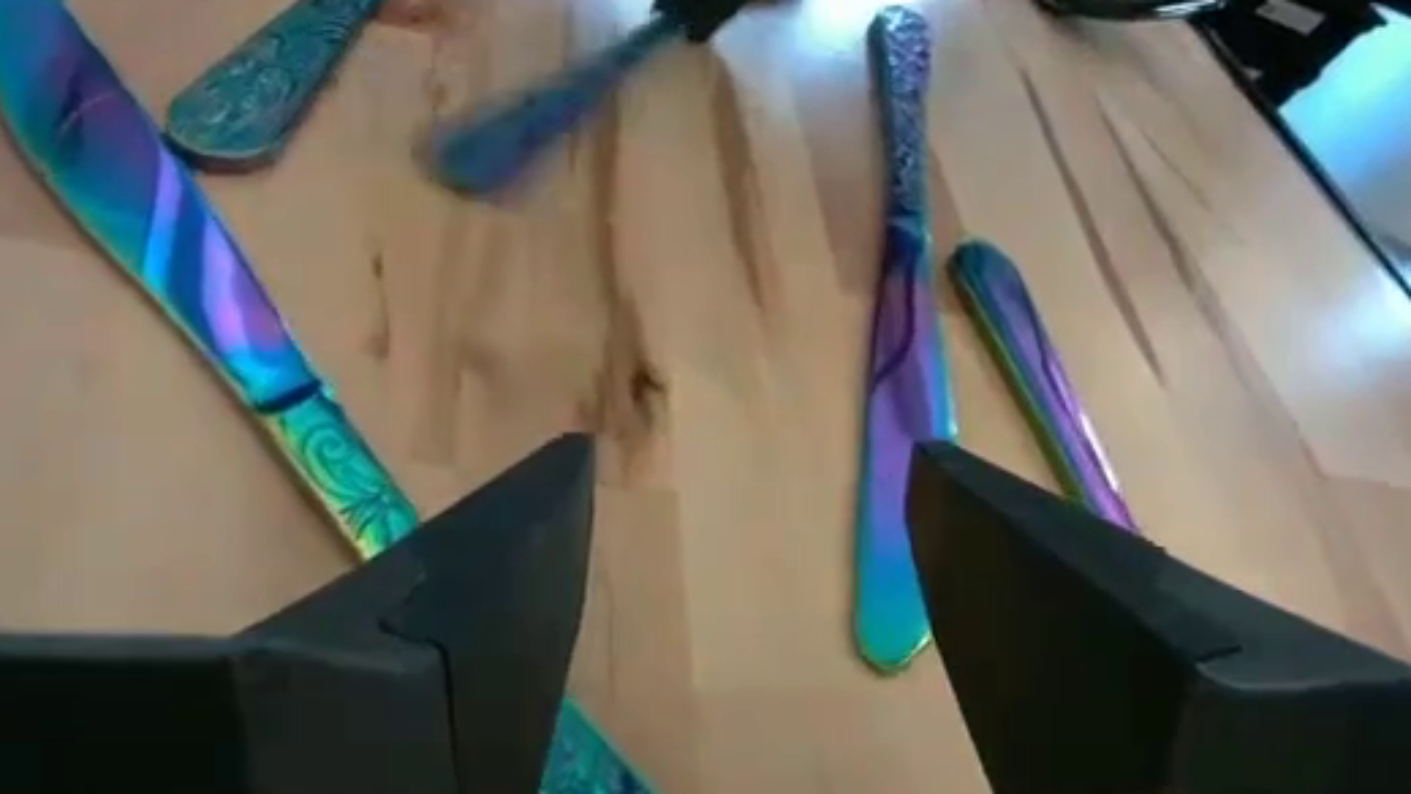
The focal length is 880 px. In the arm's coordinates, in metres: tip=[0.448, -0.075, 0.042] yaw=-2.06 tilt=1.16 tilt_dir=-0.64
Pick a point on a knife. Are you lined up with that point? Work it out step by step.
Knife: at (188, 275)
Spot straight below the gripper: (648, 613)
Offset right in the picture ≈ -0.081 m
Offset up in the picture ≈ 0.041 m
Picture right, in the arm's axes = (cos(yaw), sin(yaw)) = (cos(-2.06), sin(-2.06)) = (-0.470, -0.883)
Picture up, in the arm's axes = (-sin(yaw), cos(yaw)) = (0.883, -0.470)
Move = offset right · picture right + offset up · picture up = -0.081 · (-0.470, -0.883) + 0.041 · (0.883, -0.470) = (0.074, 0.052) m
Target = tip + move = (0.448, -0.075) + (0.074, 0.052) = (0.522, -0.023) m
Distance to move = √(0.074² + 0.052²) = 0.090 m
Lined up (within 0.02 m)? 0.090 ≥ 0.02, so no
